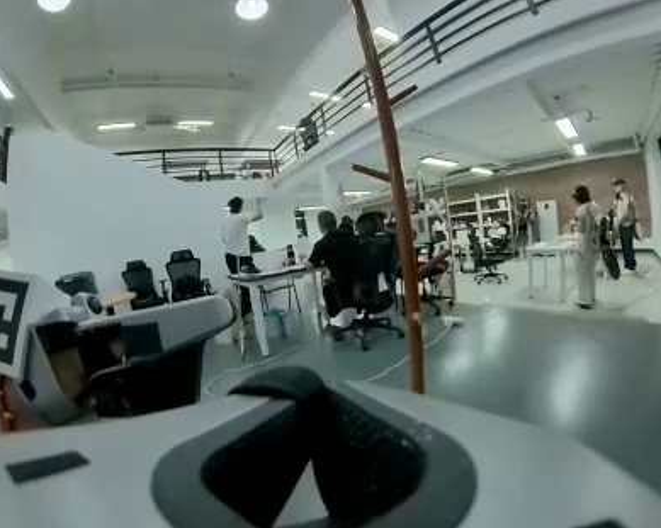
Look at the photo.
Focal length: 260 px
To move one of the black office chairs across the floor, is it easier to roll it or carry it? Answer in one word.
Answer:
Roll
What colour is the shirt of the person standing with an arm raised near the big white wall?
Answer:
The shirt is white.
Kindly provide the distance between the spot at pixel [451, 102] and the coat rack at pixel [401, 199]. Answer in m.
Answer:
2.86
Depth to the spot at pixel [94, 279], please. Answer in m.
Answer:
3.00
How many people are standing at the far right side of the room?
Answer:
Two people
